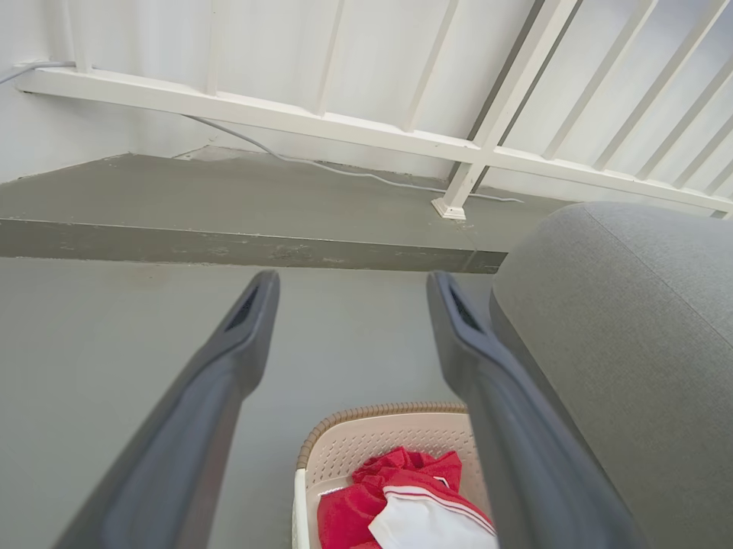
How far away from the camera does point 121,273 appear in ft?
1.92

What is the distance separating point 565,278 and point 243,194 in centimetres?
58.3

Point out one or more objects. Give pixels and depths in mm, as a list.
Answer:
- white railing (461,144): 797 mm
- basket (340,450): 423 mm

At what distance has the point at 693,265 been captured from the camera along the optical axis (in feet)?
1.59

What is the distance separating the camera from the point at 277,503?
437 mm

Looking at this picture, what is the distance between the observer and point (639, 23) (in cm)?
72.2

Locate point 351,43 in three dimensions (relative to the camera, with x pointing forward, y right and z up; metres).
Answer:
(0.702, -0.029, 0.450)

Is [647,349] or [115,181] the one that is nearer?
[647,349]

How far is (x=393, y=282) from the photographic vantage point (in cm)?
79.0

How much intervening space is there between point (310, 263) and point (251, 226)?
0.445 ft

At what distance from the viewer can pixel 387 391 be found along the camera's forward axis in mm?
598

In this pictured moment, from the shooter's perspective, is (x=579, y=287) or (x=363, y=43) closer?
(x=579, y=287)

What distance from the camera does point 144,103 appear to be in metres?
0.55

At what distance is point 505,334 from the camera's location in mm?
662

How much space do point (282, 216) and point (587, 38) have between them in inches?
33.38

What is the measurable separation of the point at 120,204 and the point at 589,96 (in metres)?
0.96

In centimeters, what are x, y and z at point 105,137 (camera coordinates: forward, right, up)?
(64.6, -49.0, 25.8)
